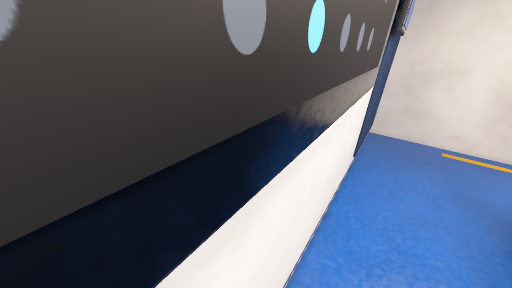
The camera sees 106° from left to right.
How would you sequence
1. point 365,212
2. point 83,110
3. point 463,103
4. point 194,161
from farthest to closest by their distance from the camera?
1. point 463,103
2. point 365,212
3. point 194,161
4. point 83,110

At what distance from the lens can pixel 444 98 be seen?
10.830 feet

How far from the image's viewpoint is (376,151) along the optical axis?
3.394 metres

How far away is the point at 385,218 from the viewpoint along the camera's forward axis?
81.00 inches

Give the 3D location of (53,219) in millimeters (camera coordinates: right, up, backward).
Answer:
(-117, -44, -112)

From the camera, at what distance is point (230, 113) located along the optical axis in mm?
209

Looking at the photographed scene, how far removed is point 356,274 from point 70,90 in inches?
78.73

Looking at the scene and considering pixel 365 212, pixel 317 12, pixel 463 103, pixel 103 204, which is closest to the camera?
pixel 103 204

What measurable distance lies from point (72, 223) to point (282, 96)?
10.30 inches

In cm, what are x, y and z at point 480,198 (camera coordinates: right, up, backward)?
(275.1, -66.8, -238.0)

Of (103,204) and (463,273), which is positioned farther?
(463,273)

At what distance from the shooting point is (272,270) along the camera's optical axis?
3.322 feet

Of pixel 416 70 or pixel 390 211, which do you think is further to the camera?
pixel 416 70

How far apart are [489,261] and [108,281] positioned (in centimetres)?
275.5

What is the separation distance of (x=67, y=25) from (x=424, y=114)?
4689 millimetres

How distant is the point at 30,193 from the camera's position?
101 mm

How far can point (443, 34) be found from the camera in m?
3.051

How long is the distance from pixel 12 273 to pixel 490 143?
5.006 meters

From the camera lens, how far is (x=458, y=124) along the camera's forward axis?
130.41 inches

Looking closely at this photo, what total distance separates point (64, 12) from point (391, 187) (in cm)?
311.8

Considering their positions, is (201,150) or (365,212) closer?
(201,150)

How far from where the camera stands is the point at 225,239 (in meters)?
0.524

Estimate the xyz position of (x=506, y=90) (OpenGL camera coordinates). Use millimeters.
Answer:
(3714, 793, -2879)
